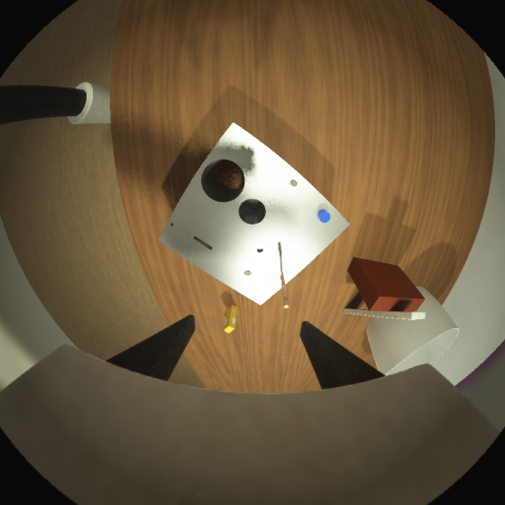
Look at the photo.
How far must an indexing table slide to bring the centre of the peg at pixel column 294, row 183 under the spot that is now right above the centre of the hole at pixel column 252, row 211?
0.062 meters
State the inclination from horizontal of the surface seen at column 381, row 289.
90 degrees
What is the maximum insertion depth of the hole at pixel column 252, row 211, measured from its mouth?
0.067 meters
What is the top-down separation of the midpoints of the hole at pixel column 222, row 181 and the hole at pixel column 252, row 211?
0.052 meters
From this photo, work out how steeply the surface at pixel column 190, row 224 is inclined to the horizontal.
0 degrees
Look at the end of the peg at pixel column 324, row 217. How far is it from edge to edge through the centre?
0.015 meters
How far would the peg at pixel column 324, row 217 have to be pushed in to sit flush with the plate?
0.009 meters
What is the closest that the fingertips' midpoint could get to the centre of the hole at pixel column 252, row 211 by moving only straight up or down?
0.022 meters
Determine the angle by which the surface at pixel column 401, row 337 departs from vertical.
1 degree
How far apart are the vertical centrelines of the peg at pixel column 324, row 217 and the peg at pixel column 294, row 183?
0.056 meters
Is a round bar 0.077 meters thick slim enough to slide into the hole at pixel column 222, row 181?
no
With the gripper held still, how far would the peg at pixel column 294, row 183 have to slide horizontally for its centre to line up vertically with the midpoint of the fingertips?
0.075 meters
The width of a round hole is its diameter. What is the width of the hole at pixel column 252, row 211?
0.034 meters
